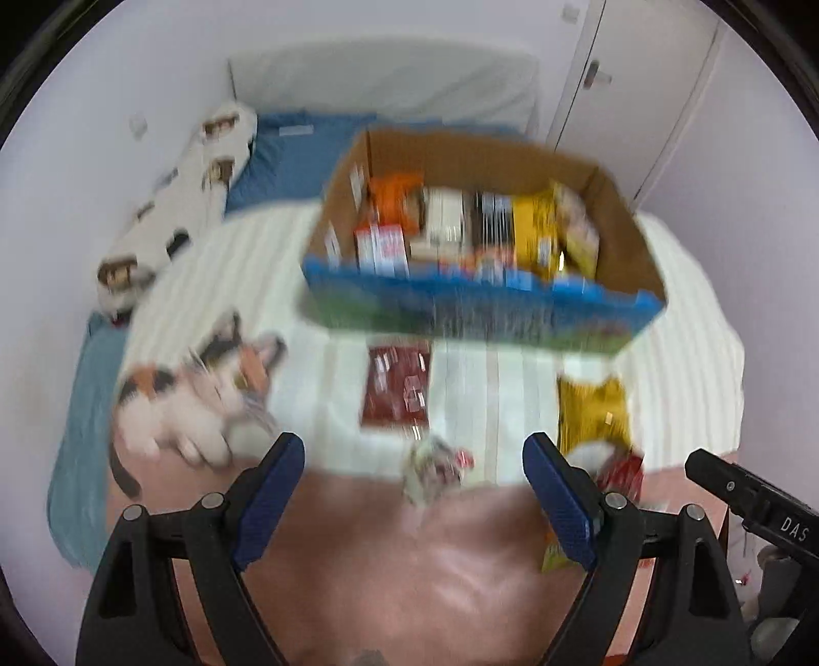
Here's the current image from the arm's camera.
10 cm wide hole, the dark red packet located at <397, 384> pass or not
yes
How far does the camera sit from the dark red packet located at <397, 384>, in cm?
about 29.6 cm
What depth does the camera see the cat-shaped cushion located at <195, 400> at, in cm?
about 27.4 cm
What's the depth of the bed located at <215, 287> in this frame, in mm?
about 327 mm
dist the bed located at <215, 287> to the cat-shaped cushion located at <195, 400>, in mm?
about 140 mm
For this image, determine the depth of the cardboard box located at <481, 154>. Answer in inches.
about 13.5 in
